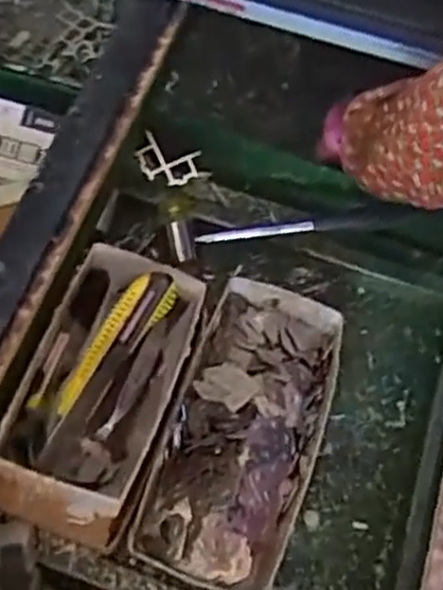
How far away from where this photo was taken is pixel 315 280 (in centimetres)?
68.3

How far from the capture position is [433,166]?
19.46 inches

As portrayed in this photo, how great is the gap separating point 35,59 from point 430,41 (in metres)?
0.449

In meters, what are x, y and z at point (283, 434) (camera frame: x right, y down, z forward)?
(0.051, 0.116, 0.604)

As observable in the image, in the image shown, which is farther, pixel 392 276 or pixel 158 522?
pixel 392 276

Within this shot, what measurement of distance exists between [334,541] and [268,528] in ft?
0.196

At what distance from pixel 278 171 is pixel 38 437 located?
0.329m

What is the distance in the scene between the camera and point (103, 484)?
530 millimetres

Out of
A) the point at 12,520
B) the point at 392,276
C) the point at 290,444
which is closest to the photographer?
the point at 12,520

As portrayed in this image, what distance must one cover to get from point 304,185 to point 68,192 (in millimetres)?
250

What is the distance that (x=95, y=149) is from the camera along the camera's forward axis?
21.27 inches

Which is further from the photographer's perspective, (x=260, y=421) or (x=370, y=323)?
(x=370, y=323)

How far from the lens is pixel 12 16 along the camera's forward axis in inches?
33.12

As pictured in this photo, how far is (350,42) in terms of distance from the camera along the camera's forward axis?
0.571m

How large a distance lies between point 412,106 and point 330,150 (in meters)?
0.196

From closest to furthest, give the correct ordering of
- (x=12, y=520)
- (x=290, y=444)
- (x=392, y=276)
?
(x=12, y=520) → (x=290, y=444) → (x=392, y=276)

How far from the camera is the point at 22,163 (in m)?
0.648

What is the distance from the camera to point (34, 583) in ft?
1.700

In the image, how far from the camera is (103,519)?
524mm

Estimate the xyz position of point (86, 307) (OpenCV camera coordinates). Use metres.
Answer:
(-0.116, 0.011, 0.613)

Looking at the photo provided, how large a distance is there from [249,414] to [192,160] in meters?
0.253

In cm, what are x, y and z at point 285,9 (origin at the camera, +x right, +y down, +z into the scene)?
(5.0, -22.3, 55.9)
